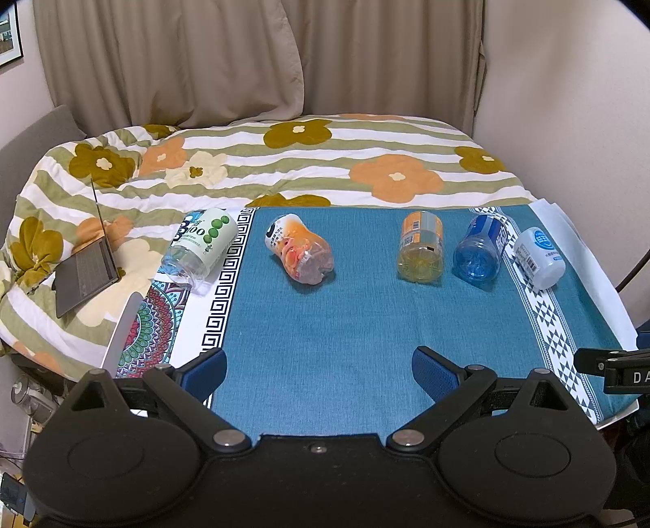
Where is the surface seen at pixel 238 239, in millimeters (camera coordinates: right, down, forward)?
(-124, -64, 445)

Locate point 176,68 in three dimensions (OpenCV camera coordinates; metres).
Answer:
(-0.696, -1.033, 1.082)

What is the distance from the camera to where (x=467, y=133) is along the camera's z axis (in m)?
1.307

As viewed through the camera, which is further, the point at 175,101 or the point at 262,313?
the point at 175,101

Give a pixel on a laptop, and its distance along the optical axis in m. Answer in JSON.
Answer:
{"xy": [85, 272], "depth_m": 0.663}

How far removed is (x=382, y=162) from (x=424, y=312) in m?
0.731

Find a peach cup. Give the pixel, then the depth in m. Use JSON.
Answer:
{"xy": [300, 254], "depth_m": 0.343}

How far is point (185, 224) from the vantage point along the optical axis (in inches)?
18.63

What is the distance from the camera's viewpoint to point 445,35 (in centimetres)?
100.1

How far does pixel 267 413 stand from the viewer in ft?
0.914

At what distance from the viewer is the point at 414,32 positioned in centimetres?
101.0

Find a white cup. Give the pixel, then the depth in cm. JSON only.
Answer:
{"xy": [538, 256], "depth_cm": 33.8}

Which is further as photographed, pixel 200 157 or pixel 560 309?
pixel 200 157

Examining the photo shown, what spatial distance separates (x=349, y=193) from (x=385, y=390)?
0.648 m

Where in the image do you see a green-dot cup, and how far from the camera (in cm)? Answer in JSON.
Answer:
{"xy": [201, 247], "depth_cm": 35.9}

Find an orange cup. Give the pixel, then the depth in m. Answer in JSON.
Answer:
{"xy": [421, 251], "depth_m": 0.341}

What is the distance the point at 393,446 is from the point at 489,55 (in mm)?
1601

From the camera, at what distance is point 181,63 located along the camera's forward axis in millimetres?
1066

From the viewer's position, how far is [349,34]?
1.053 m

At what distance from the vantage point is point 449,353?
31.2 cm

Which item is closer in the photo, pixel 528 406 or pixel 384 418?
pixel 528 406

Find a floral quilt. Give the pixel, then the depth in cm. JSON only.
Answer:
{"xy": [325, 163], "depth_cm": 93.8}

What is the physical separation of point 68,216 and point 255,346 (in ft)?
3.121
